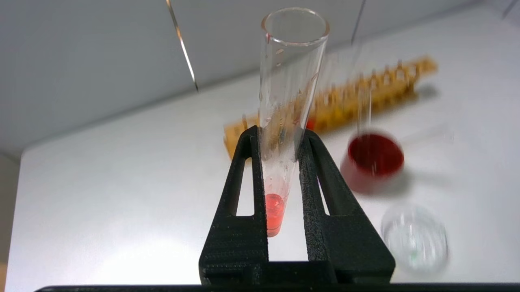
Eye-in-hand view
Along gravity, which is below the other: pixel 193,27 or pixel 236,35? Pixel 236,35
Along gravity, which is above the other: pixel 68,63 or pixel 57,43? Pixel 57,43
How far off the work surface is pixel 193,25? 14.7cm
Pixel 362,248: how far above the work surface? 35.8cm
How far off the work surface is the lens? 43.4cm
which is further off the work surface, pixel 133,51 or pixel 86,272 Pixel 133,51
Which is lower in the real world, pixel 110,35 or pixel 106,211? Pixel 106,211
